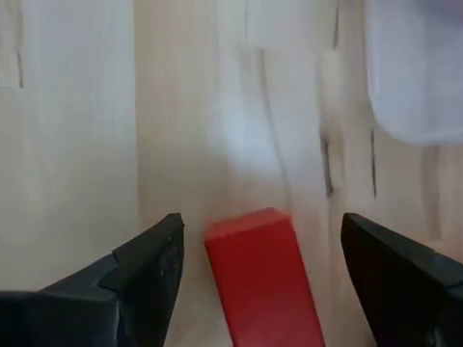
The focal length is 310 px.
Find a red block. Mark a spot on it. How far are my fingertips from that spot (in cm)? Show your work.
Where the fingertips would meet: pixel (262, 229), depth ≈ 10.9 cm
Red block: pixel (261, 280), depth ≈ 10.2 cm
Ahead = object depth - fingertip depth = 10.2 - 10.9 = -0.7 cm
Right of the fingertips ≈ -0.1 cm
Down from the fingertips ≈ 1.6 cm
Distance = √(ahead² + right² + down²) = √((-0.7)² + (-0.1)² + 1.6²) = 1.7 cm
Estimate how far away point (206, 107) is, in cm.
13.0
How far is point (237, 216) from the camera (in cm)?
13.0
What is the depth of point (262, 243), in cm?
10.3
